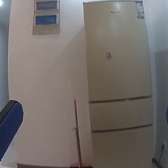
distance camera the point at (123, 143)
It's about 1.35 meters away.
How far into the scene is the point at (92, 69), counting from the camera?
Roughly 1.34 meters from the viewpoint.
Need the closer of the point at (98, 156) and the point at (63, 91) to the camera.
It's the point at (98, 156).
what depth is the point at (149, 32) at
Roughly 1.83 meters.
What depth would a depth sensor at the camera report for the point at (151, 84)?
I'd say 1.32 meters.
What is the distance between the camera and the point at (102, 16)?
1.31 meters from the camera.
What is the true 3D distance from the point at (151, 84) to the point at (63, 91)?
Just about 0.93 meters.
